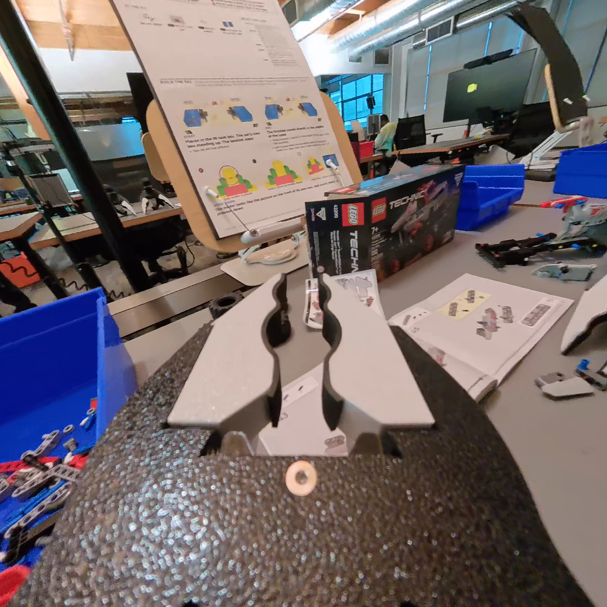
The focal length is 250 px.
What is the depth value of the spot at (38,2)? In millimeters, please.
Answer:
3686 mm
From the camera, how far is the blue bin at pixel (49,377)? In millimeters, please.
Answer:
283 mm
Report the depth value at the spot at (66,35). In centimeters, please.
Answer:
418.5 cm
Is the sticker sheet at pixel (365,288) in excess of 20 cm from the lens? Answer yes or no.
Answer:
yes
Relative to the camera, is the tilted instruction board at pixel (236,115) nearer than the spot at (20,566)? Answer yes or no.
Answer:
no
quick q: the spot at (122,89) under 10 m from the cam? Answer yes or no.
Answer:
yes
